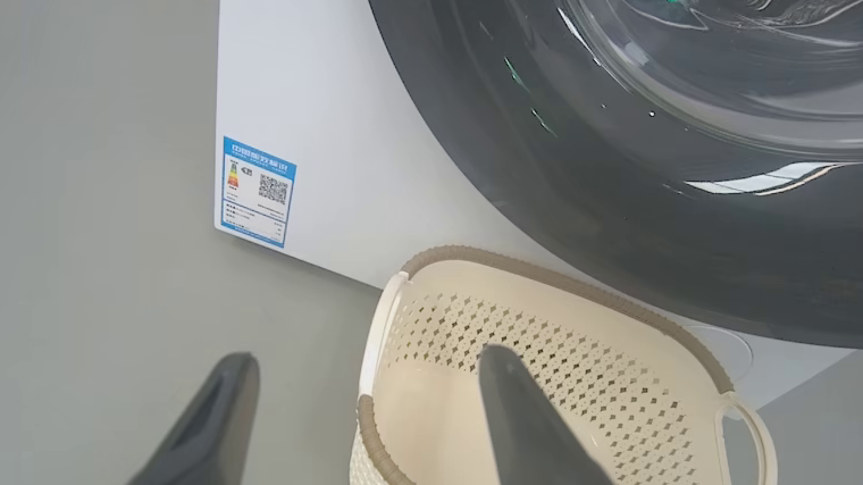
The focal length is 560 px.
Input: With the gripper opened to 3 centimetres, will the small blue label fit between the fingers?
Output: No.
Input: how far apart the small blue label and the door
Reply in plain English.
Output: The small blue label and the door sit about 32.1 centimetres from each other.
Input: Could you tell me how far apart the basket and the white washing machine really are? Reply in plain English.
Output: In the real scene, the basket and the white washing machine are separated by 37.0 centimetres, point to point.
